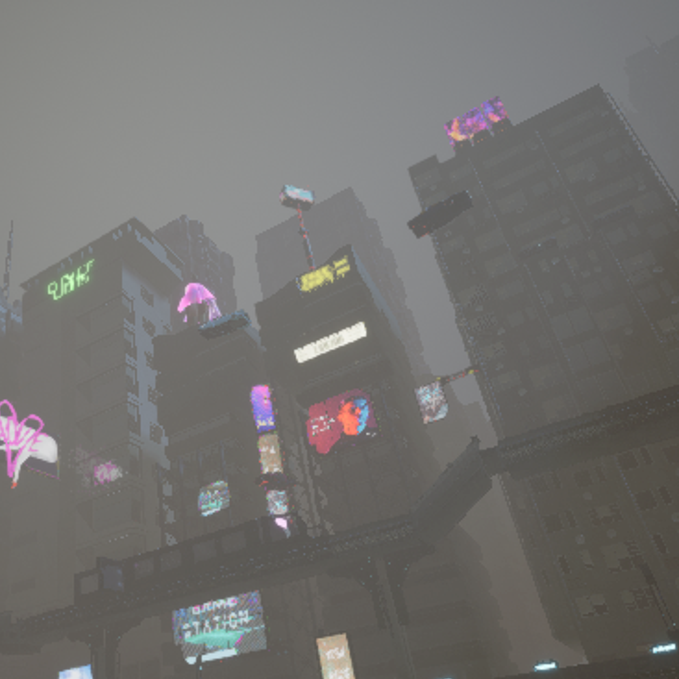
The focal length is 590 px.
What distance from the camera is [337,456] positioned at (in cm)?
5272

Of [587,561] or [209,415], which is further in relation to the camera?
[209,415]

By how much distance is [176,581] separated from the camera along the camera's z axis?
141 feet

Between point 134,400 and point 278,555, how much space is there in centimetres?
4237

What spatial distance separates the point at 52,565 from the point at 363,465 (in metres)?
42.8

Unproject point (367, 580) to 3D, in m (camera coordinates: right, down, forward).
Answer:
(1.88, 17.34, 41.16)

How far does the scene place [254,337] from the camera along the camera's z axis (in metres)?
69.4

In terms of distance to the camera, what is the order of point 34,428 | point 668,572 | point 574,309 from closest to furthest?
point 668,572 < point 574,309 < point 34,428

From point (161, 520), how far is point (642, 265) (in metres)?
47.7

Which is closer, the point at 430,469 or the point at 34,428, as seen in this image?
the point at 430,469

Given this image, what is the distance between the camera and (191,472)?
60743 millimetres

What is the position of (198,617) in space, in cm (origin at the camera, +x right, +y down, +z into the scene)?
(-1318, 2618, 5128)

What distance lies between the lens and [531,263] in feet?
183

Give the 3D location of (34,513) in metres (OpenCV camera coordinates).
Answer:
(-40.65, 23.12, 71.15)

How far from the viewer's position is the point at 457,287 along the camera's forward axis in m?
57.3

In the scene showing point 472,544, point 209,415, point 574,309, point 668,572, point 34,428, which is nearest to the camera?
point 668,572

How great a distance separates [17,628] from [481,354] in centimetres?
4705

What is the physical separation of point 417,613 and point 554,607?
10.1 meters

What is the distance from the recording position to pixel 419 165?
65758mm

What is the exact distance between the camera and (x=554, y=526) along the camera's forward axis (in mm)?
44848

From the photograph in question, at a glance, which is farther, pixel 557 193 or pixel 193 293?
pixel 193 293

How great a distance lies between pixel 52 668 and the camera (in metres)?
59.2

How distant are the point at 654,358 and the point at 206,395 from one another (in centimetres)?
4083
